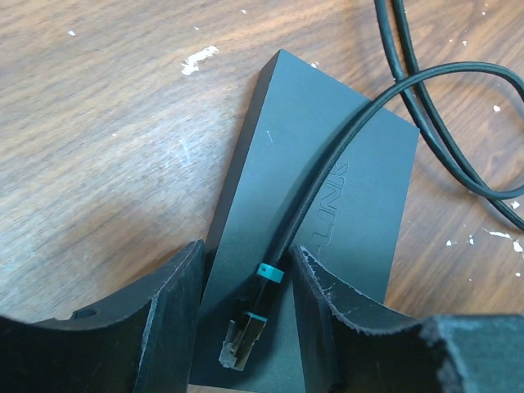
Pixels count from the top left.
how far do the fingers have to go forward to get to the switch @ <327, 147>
~4.4 centimeters
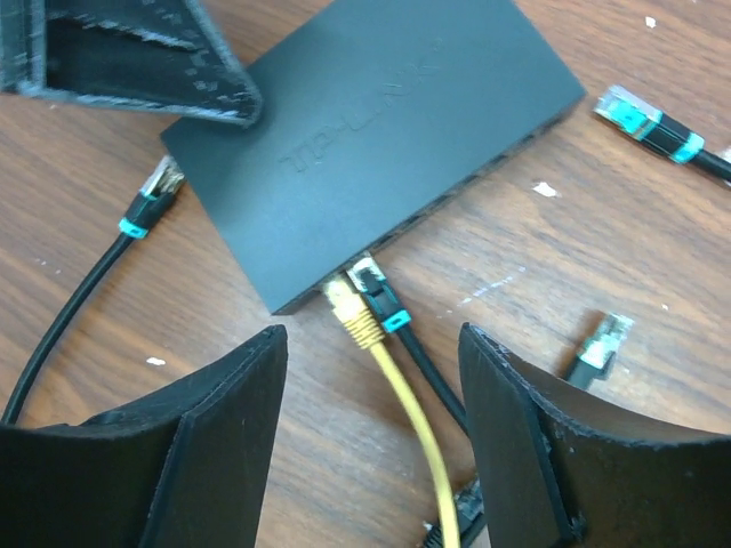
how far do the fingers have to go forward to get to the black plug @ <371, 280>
~4.1 centimeters
